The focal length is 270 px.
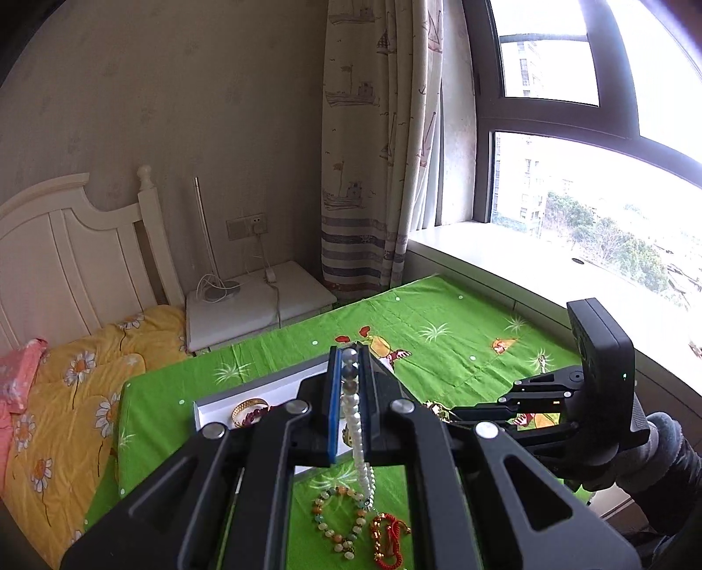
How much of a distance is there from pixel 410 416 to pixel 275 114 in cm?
115.9

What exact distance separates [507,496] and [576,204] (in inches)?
38.73

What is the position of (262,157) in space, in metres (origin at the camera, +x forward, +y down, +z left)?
(0.965, -0.532, 0.354)

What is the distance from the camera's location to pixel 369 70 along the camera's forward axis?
2.345ft

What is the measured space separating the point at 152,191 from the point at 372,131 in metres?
0.81

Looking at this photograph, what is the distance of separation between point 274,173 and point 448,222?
72.2 cm

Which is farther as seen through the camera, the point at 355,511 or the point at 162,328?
the point at 162,328

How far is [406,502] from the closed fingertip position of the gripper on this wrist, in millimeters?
242

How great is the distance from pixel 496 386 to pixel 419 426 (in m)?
0.39

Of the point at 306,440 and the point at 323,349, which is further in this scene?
the point at 323,349

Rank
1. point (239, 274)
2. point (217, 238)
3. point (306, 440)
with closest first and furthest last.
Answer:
point (306, 440) < point (217, 238) < point (239, 274)

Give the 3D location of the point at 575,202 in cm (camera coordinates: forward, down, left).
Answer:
(63.1, -28.7, -75.0)

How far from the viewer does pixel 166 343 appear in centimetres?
72.9

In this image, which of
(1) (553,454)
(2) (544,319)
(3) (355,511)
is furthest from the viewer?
(2) (544,319)

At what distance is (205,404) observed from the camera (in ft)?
1.12

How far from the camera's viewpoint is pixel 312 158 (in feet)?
3.54

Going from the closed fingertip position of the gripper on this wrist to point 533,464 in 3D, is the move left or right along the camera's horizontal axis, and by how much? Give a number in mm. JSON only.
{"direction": "right", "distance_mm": 47}

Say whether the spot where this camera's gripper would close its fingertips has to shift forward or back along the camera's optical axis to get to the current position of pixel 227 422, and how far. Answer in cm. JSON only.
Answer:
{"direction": "forward", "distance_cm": 20.4}

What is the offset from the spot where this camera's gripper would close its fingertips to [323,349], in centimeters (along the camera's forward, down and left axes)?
(35.2, 7.5, 4.9)

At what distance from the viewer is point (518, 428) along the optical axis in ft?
0.96

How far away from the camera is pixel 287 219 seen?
3.746 feet

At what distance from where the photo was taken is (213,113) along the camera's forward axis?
77.7 cm

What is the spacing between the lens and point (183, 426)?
31.9cm

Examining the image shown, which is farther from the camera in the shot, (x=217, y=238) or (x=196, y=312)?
(x=217, y=238)

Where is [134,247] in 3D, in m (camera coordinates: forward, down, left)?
(0.792, -0.159, 0.831)

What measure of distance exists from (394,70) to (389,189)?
0.38m

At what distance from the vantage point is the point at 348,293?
3.321ft
